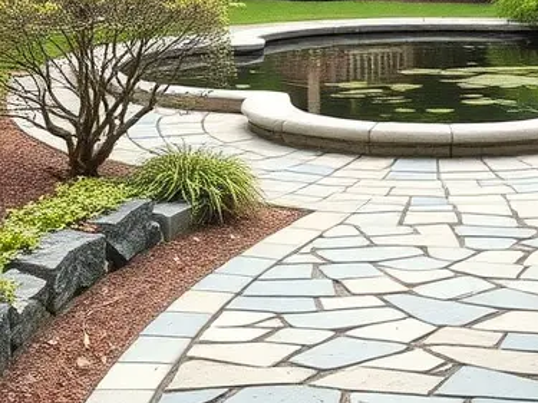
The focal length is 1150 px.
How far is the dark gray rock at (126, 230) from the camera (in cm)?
548.4
